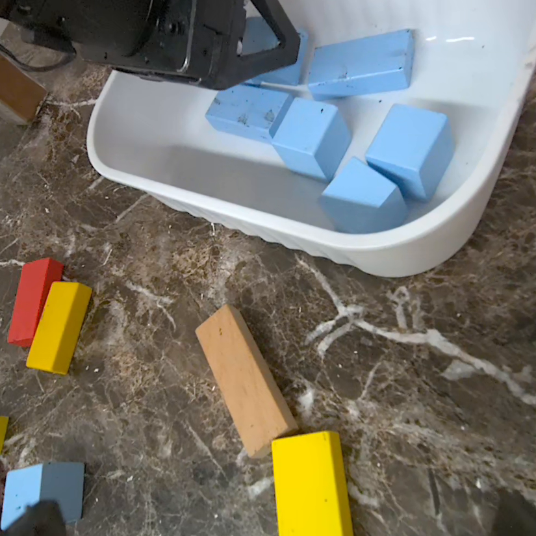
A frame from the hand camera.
> Would a robot be mistaken if it reported that the block at 260,412 appears right of the yellow bar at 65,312 in the camera image?
A) yes B) no
B) no
> If the yellow bar stays put and the block at 260,412 is nudged so they separate, which way is the block at 260,412 nudged, left or right, as the camera sees it?
A) left B) right
B) right
> Sliding a ruler held flat across the picture from its bottom edge upward, which of the block at 260,412 or the yellow bar does the ruler reach first?
A) the yellow bar B) the block
B) the block
> In a y-up frame laid over the photo, is the y component of the offset vector from the yellow bar toward the block at 260,412 negative or positive?
A) negative B) positive
A) negative
